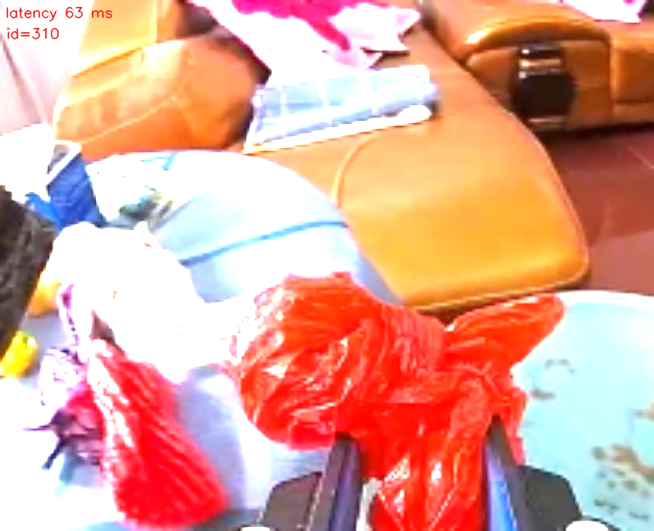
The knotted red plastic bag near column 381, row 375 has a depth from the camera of 11.3 cm.
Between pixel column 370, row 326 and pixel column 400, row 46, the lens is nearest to pixel column 370, row 326.
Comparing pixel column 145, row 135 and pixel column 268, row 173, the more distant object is pixel column 145, row 135.
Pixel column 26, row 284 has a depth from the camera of 18.6 cm.
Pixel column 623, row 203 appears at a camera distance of 144.1 cm.
